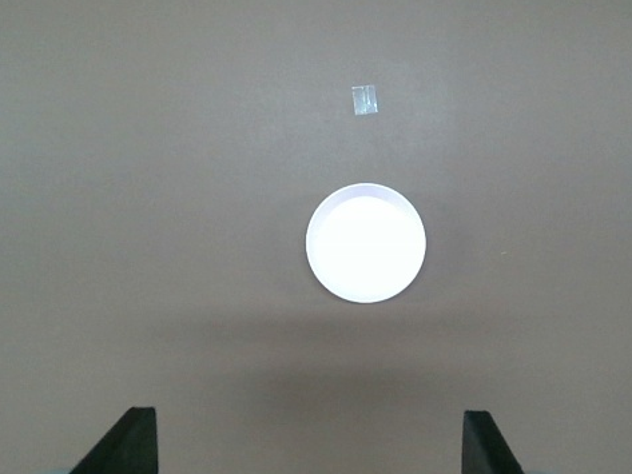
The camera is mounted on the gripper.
**Guess how far the white bowl at [366, 245] is from the lens. Answer in cm. Number only.**
55.4

**The spot at pixel [599, 152] — depth? Answer in cm. Number only.**
53.2

**What's the camera's distance to the spot at pixel [499, 237]? Answer in cm. Number only.**
54.9

**I want to know how far the spot at pixel [535, 290] is from the camera. Answer in cm. Number only.**
55.3

**What's the distance from my viewpoint to the spot at pixel [257, 55]? Answer in cm. Number only.**
54.5

**I want to know how far the spot at pixel [34, 326] is from the camera. Answer in cm. Number only.**
59.2

**At what distance from the camera does the spot at pixel [413, 107] appear? Answer in cm. Number only.**
54.4

